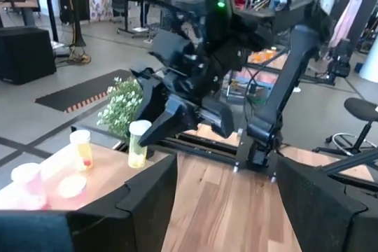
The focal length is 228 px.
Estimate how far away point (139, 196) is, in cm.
6.6
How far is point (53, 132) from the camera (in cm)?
197.5
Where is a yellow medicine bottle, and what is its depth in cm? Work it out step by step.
Pixel: (137, 144)
Edge pixels: (133, 167), (141, 120)
Size in the image = √((141 - 133)² + (167 - 120)²) = 48 px
Real size ≈ 6.6 cm
Distance = focal length · real size / size in the image = 228 · 6.6 / 48 = 31.3 cm
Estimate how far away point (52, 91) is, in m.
2.633
